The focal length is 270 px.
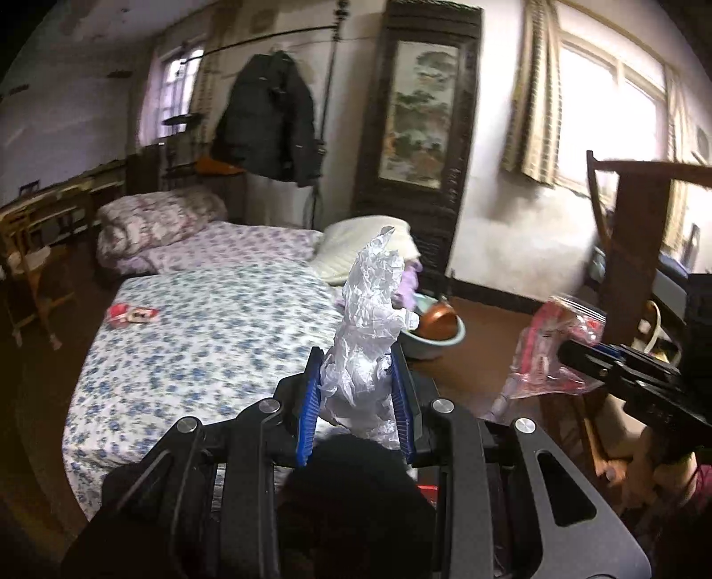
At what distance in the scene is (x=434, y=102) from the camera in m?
1.186

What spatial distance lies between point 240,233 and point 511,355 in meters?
1.649

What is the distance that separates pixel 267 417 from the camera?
2.77 inches

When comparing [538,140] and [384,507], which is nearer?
[384,507]

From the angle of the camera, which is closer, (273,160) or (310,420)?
(310,420)

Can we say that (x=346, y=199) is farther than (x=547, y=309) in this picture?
Yes

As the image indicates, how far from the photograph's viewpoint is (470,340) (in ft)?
4.448

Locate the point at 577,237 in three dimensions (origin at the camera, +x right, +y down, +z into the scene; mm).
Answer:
(1438, -308, 1345)

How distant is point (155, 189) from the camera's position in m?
2.269

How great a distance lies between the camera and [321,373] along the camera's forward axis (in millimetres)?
96

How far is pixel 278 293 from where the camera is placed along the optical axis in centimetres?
55.8

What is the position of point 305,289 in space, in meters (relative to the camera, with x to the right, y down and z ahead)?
(-0.110, 0.010, 0.587)

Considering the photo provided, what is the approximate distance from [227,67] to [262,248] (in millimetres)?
1750

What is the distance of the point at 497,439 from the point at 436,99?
156.3 cm

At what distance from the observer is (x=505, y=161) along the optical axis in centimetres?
130.4

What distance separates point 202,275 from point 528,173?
58.52 inches

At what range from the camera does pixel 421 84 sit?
1166mm

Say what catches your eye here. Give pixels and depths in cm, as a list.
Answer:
- crumpled white plastic wrap (372, 312): 10.3 cm
- bed (214, 339): 40.0 cm
